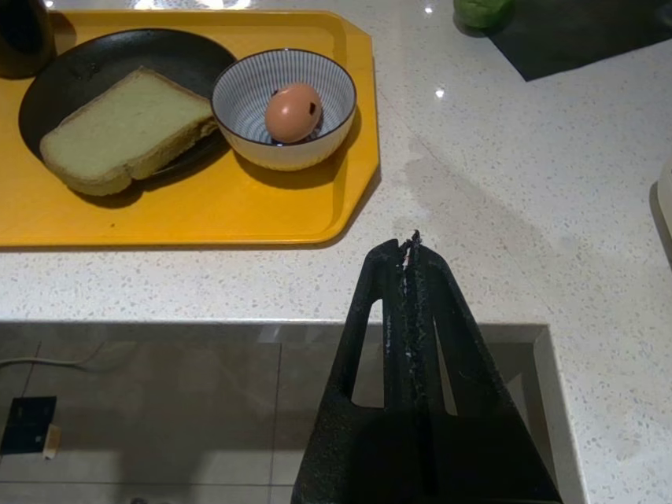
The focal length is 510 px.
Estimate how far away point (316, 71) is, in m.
0.43
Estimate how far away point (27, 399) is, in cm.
120.9
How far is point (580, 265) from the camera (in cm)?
38.8
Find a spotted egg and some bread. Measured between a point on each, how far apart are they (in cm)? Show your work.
Spotted egg: at (293, 112), depth ≈ 41.3 cm
Bread: at (123, 129), depth ≈ 42.6 cm
Offset across the image ≈ 14.4 cm
Depth offset = 42.6 − 41.3 = 1.3 cm
Total distance = √(offset across the image² + depth offset²) = √(14.4² + 1.3²) = 14.5 cm
